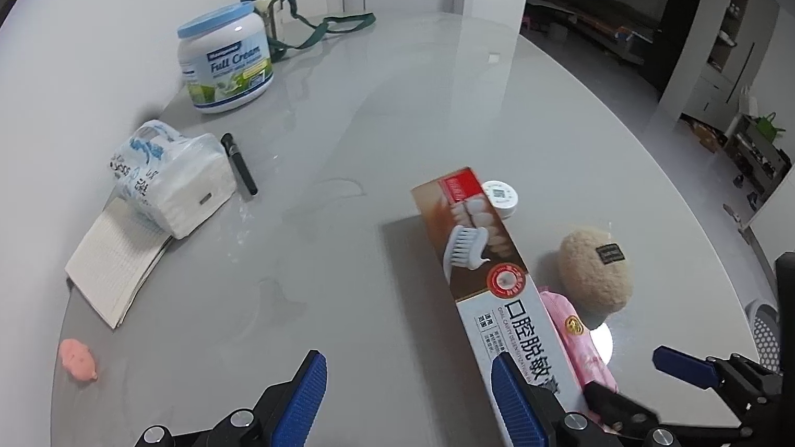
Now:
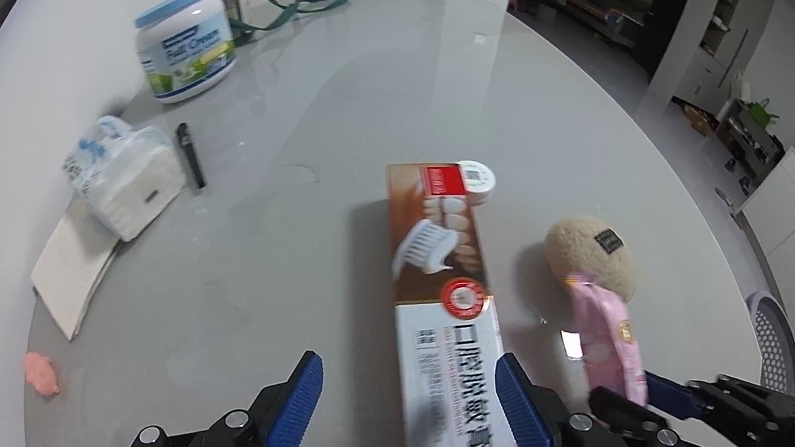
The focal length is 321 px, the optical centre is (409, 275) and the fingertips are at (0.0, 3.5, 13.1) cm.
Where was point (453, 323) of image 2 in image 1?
[504, 303]
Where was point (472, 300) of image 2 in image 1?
[514, 280]
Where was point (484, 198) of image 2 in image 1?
[510, 213]
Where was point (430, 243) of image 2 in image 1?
[467, 244]
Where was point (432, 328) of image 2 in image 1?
[488, 312]
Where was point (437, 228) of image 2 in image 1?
[469, 230]
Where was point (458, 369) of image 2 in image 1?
[517, 338]
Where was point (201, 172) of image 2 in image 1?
[253, 180]
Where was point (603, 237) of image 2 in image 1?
[605, 250]
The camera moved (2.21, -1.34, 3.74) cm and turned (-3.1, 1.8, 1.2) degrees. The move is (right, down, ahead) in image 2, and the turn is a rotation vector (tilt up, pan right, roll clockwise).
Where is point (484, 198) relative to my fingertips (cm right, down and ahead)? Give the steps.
Match in image 1: (510, 213)
Lens distortion: too large to triangulate
Depth ≈ 24.6 cm
Right of the camera ≈ 6.0 cm
Down from the camera ≈ -6.2 cm
From the fingertips = (right, down, depth) - fingertips = (6.0, -6.2, 24.6) - (0.0, 3.5, 13.1) = (6.0, -9.7, 11.5) cm
Would closing now pinch that exact spot? no
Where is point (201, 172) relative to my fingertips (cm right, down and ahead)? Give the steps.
Match in image 1: (253, 180)
Lens distortion: too large to triangulate
Depth ≈ 24.6 cm
Right of the camera ≈ -19.7 cm
Down from the camera ≈ -9.8 cm
From the fingertips = (right, down, depth) - fingertips = (-19.7, -9.8, 24.6) - (0.0, 3.5, 13.1) = (-19.7, -13.3, 11.5) cm
Would closing now pinch that exact spot? no
